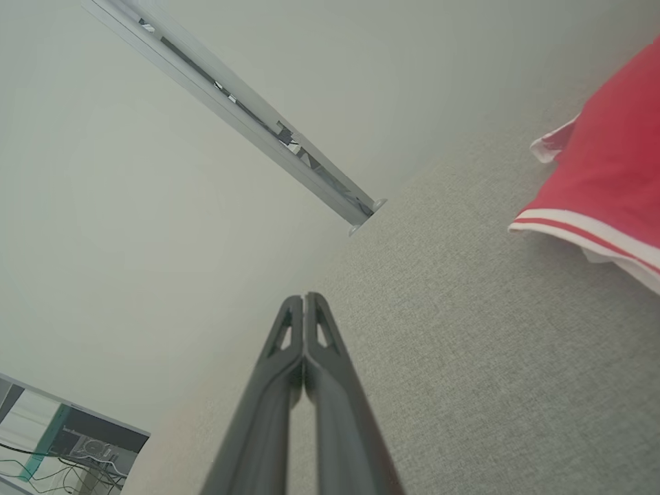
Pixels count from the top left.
distant one of pixel (298, 250), pixel (601, 376): pixel (298, 250)
pixel (163, 115) z distance from camera (centimeters): 62
3D dist pixel (159, 431) to pixel (601, 376) (centimeters): 71
Euclidean pixel (578, 476)–pixel (188, 188) (centimeters): 72
pixel (188, 188) depth (from camera) (centimeters): 69
distance camera to pixel (578, 476) (centimeters): 14
pixel (159, 431) distance to camera (centimeters): 61
